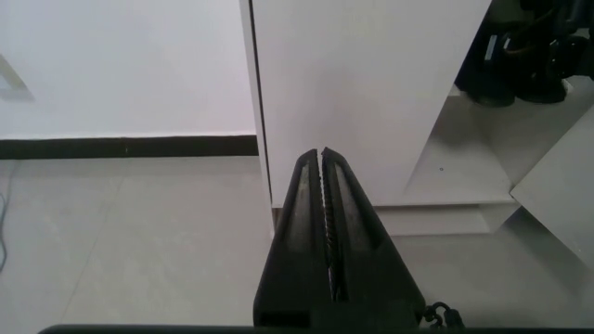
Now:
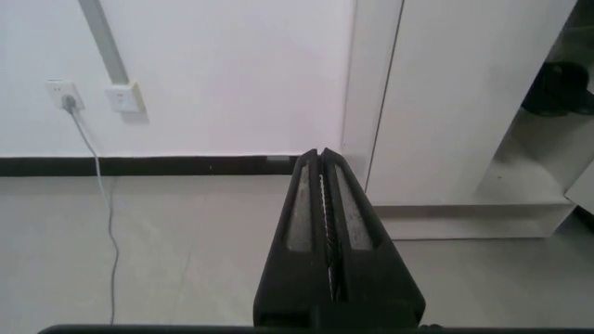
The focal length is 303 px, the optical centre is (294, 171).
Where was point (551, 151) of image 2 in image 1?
[505, 139]
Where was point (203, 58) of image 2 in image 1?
[72, 24]
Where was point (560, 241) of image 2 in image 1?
[507, 237]
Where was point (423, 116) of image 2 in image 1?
[313, 109]
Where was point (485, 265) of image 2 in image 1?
[418, 267]
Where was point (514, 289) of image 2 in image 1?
[445, 295]
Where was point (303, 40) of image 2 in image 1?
out of view
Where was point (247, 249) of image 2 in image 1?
[151, 248]
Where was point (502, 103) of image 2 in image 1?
[418, 92]
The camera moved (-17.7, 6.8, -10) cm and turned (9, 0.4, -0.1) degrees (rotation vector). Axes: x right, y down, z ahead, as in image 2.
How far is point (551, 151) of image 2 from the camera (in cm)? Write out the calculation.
Match in image 1: (505, 139)
Lens distortion: too large to triangulate
Depth ≈ 62.1 cm
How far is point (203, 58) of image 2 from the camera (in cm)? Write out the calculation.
Match in image 1: (72, 24)
Lens distortion: small
With the camera's turn undone = (72, 24) rotated by (-9, -0.4, 0.1) degrees = (82, 78)
Disparity in x = 82 − 203 = -121 px
Pixels from centre = 82 − 294 = -212 px
Depth = (focal length × move right − pixels from centre × move ahead) / disparity = (303 × (-17.7) − (-212) × (-10)) / (-121) = (-5363.1 − 2120) / (-121) = -7483.1 / (-121) = 61.8 cm
